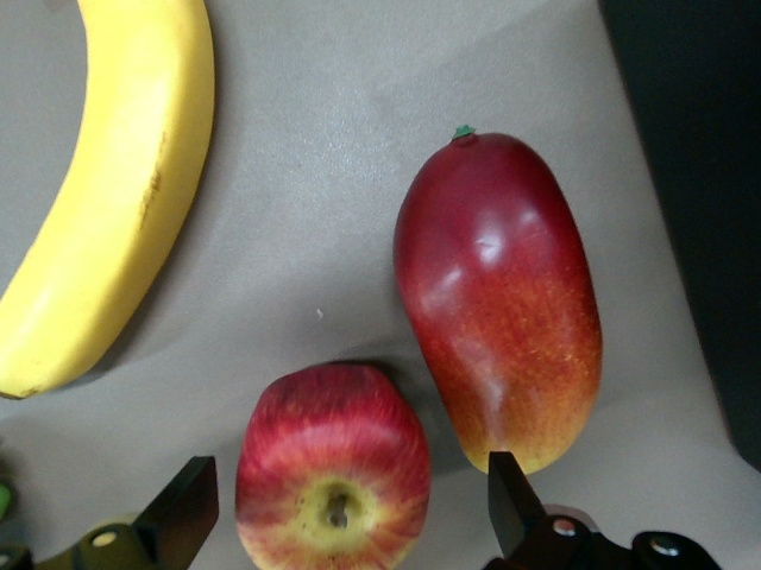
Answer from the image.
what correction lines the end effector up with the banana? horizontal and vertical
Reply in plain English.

The move is 86 mm to the left and 73 mm up.

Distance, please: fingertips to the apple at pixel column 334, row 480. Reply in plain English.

About 32 mm from the apple at pixel column 334, row 480.

